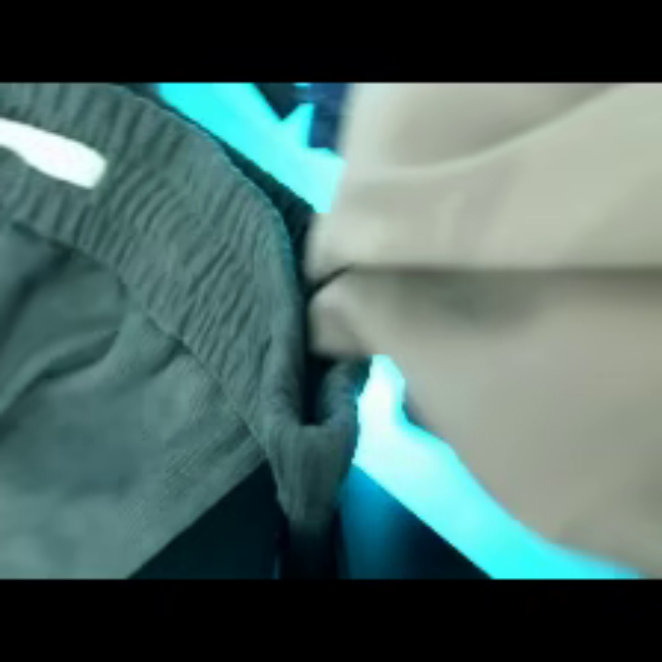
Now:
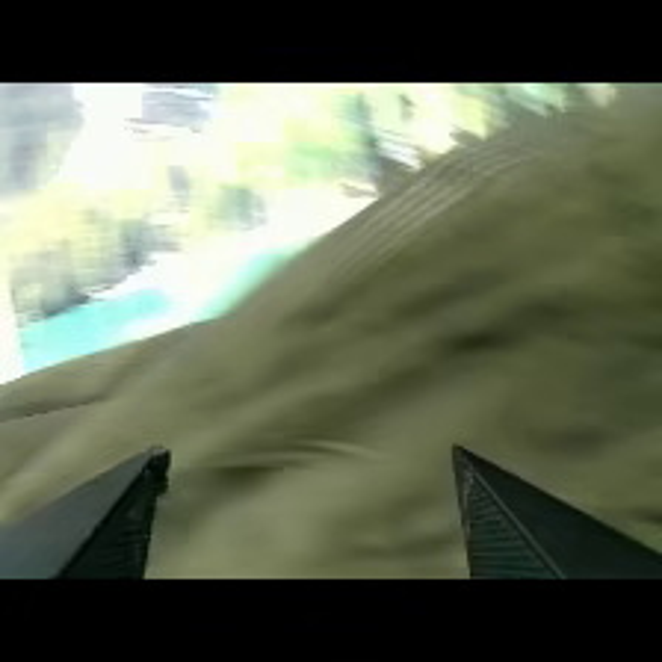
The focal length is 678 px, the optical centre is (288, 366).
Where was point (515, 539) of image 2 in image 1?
on the gripper
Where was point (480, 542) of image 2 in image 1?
on the gripper
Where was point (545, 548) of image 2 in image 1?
on the gripper
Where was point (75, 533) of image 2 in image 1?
on the gripper
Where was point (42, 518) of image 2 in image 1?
on the gripper
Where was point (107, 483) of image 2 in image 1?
on the gripper
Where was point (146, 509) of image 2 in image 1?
on the gripper
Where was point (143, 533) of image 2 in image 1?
on the gripper
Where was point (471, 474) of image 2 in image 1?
on the gripper
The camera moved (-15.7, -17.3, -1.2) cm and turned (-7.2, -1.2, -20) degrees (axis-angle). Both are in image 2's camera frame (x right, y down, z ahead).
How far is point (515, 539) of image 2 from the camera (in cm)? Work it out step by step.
In image 1: it moves with the camera, so can't triangulate
Estimated depth: about 13.1 cm
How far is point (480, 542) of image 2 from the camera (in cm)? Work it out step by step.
In image 1: it moves with the camera, so can't triangulate
Estimated depth: about 14.9 cm
